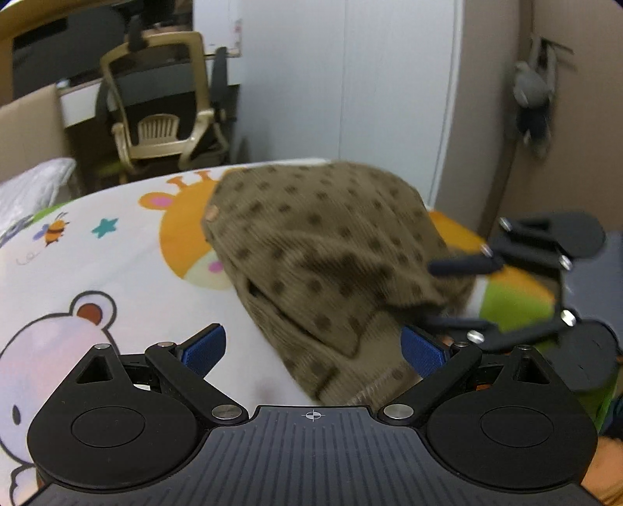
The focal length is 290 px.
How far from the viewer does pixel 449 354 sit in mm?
92

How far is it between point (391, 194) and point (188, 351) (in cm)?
22.4

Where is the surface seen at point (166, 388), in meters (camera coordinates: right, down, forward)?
(-0.043, 0.039, 0.073)

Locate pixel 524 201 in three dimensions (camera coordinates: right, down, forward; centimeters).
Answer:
(81.7, -21.2, 88.6)

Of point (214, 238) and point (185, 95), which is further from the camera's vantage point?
point (185, 95)

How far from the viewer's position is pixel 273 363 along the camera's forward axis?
195 mm

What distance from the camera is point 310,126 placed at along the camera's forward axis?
1020mm

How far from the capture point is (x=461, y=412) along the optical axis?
5.3 centimetres

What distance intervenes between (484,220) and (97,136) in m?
1.844

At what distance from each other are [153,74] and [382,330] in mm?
1360

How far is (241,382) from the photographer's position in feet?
0.594

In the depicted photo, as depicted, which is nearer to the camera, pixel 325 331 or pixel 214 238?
pixel 325 331

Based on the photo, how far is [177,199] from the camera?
38.2 centimetres

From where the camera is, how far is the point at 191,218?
0.350 m

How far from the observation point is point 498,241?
0.176 m

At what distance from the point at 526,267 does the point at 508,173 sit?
1031 mm

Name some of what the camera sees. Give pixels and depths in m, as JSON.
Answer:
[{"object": "beige office chair", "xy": [164, 117], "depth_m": 0.941}, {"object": "cartoon-print play mat", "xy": [97, 257], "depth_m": 0.284}, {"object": "brown polka-dot garment", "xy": [323, 257], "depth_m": 0.183}, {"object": "grey soft toy", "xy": [534, 97], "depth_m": 0.599}]
